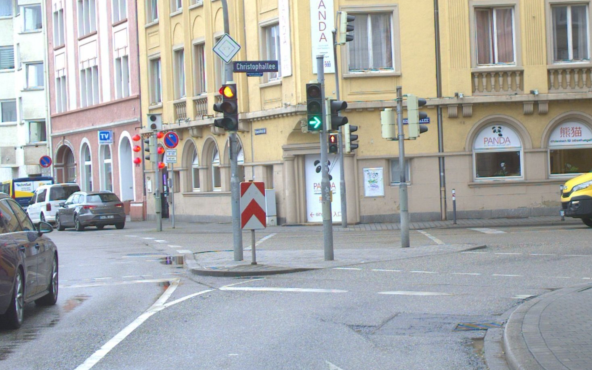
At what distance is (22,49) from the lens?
3121 inches

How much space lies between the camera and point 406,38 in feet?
141

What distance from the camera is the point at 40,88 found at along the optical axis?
73155 millimetres

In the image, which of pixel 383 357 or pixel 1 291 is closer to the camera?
pixel 383 357

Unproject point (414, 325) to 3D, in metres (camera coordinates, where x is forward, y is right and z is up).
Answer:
(14.04, 1.21, -1.41)

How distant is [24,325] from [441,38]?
98.7 ft

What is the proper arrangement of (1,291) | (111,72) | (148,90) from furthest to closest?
1. (111,72)
2. (148,90)
3. (1,291)

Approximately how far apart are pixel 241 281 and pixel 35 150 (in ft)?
197

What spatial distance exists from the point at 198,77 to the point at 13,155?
30450 millimetres

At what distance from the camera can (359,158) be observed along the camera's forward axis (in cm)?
4296

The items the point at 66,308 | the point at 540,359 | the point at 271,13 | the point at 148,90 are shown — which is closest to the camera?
the point at 540,359

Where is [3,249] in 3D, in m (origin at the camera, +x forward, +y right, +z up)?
(13.59, -2.87, -0.62)

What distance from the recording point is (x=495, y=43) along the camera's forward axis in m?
43.0

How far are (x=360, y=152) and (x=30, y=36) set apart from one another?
39.9m

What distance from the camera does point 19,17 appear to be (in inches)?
3110

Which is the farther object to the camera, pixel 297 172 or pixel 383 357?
pixel 297 172

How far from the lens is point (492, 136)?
43.1m

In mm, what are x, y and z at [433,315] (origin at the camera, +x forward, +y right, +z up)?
(15383, 1528, -1446)

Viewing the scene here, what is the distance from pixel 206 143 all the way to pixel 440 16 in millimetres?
13429

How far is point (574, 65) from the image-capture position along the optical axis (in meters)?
42.4

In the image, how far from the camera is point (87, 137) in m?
67.9

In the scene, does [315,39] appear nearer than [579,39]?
Yes

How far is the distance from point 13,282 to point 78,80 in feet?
187
